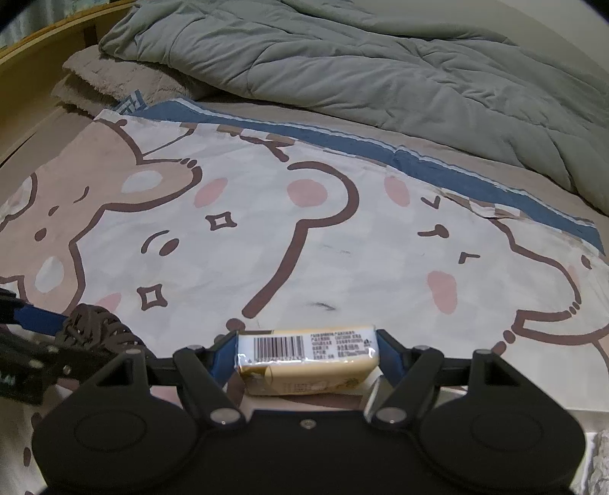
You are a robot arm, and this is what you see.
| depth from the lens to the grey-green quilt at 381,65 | 0.430 metres |
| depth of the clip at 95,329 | 0.141 metres |
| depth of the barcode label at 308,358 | 0.123 metres |
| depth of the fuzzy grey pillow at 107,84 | 0.408 metres |
